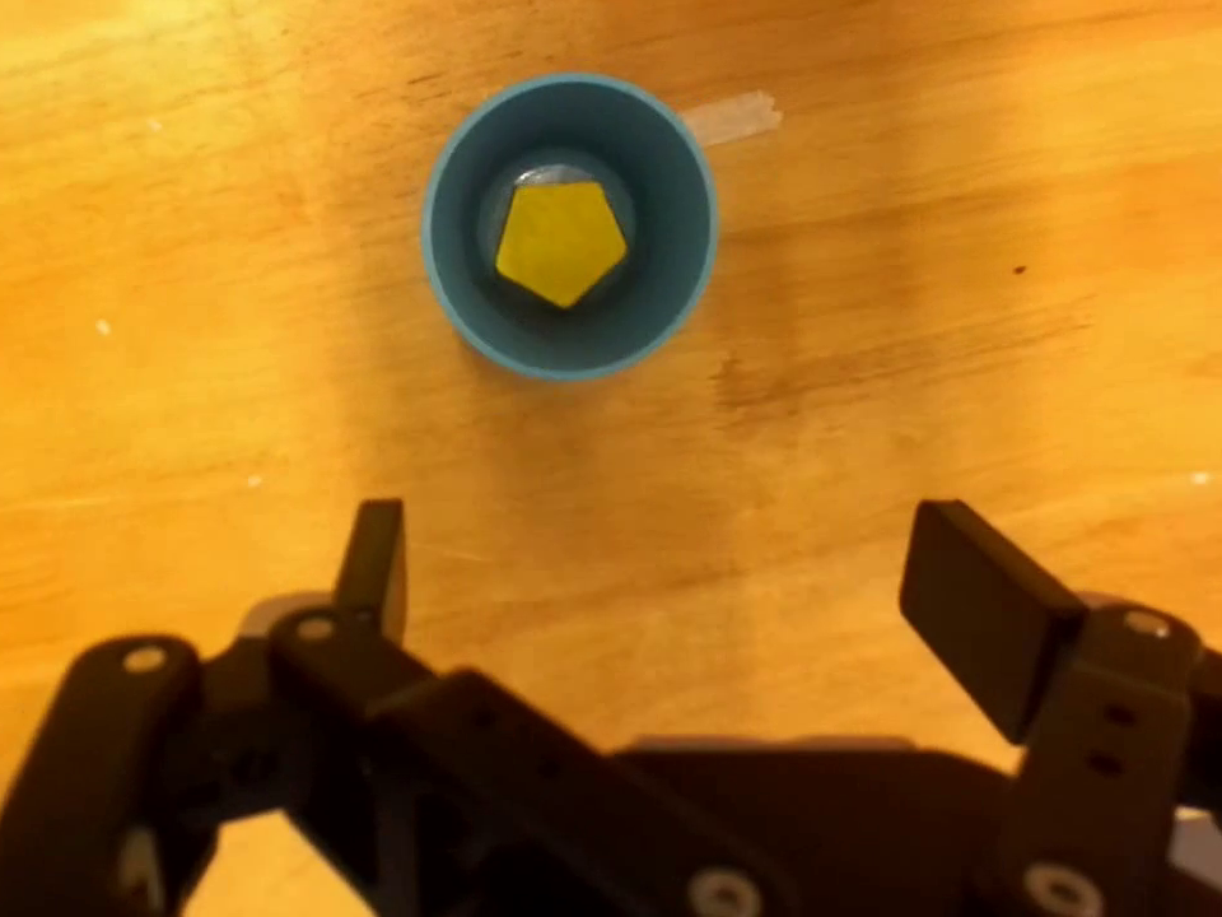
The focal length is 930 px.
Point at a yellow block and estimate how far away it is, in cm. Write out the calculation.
Pixel: (560, 241)
Opposite edges: (534, 294), (591, 181)
Apparent span = √((591 - 534)² + (294 - 181)²) = 127 px
Real span ≈ 4.2 cm
Distance = focal length · real span / apparent span = 930 · 4.2 / 127 = 30.8 cm
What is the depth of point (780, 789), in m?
0.091
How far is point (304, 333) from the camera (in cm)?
33.9
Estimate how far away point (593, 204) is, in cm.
31.4
